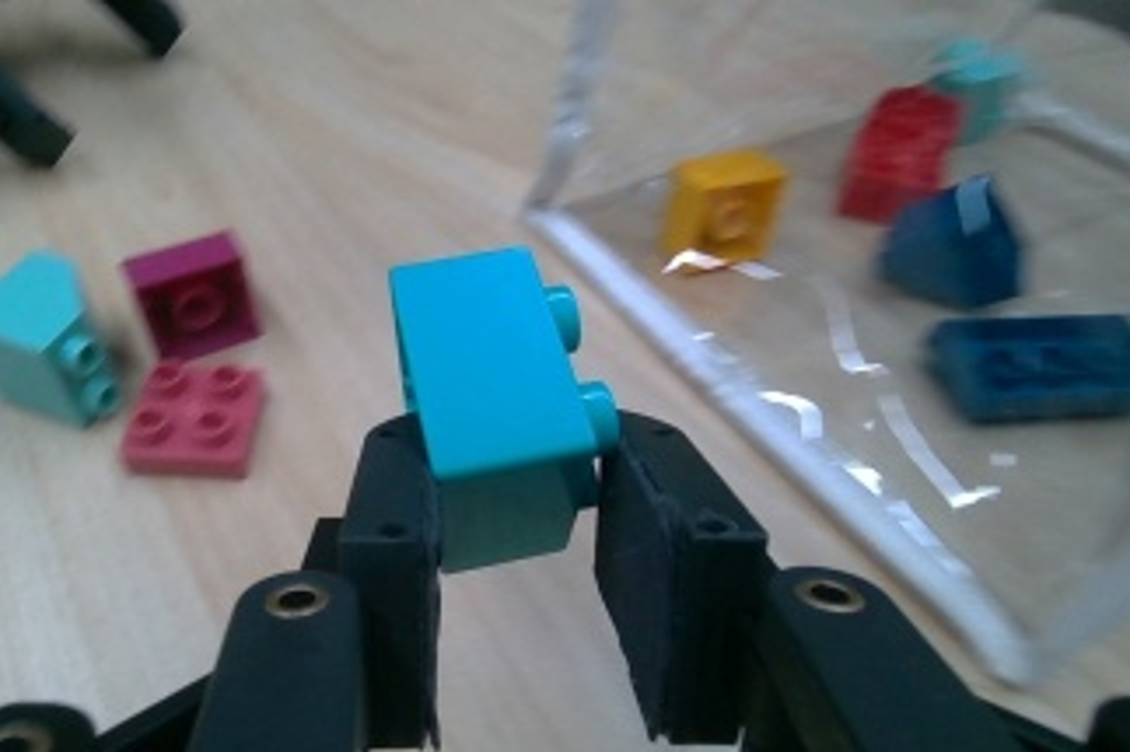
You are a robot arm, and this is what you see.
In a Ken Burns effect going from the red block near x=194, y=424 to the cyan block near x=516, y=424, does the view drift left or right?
right
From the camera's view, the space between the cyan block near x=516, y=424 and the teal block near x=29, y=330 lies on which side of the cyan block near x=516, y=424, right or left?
left
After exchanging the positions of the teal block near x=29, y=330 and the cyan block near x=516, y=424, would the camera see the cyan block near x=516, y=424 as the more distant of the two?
yes
